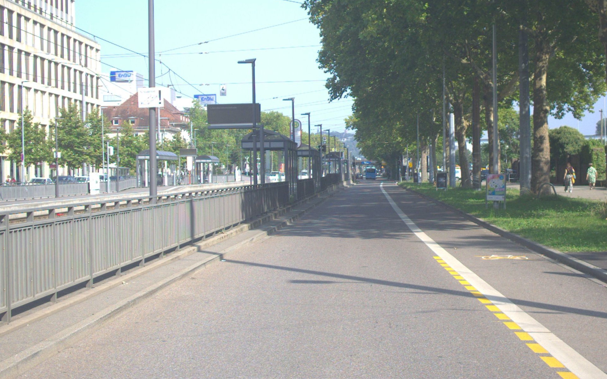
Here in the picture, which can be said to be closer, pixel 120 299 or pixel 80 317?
pixel 80 317

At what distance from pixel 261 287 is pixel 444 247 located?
9.11 meters

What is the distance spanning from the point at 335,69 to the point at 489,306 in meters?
45.5

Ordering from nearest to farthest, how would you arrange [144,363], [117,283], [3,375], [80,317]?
[3,375] → [144,363] → [80,317] → [117,283]

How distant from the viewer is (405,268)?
18.3m

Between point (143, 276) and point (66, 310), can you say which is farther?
point (143, 276)

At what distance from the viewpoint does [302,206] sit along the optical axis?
44.0m

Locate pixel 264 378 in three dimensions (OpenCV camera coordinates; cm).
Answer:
(-30, 144, 840)

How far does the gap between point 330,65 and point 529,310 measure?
2238 inches

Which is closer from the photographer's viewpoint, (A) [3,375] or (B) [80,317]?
(A) [3,375]

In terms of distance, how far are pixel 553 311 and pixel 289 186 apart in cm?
2640

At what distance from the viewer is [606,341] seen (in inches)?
414

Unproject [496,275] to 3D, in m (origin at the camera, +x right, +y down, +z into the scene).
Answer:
(3.01, 1.34, 17.06)

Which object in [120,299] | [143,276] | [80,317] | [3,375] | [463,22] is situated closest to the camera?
[3,375]

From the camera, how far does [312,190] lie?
5197 cm

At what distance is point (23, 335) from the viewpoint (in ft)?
30.5

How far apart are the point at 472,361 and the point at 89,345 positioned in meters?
3.33

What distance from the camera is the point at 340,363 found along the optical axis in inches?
359

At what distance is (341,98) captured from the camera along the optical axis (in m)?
55.2

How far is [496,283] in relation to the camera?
1593cm

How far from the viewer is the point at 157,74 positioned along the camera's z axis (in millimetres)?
16953

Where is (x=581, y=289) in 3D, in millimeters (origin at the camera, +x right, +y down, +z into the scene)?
(3865, 1380, 15194)

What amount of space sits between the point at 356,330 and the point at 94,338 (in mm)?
2656
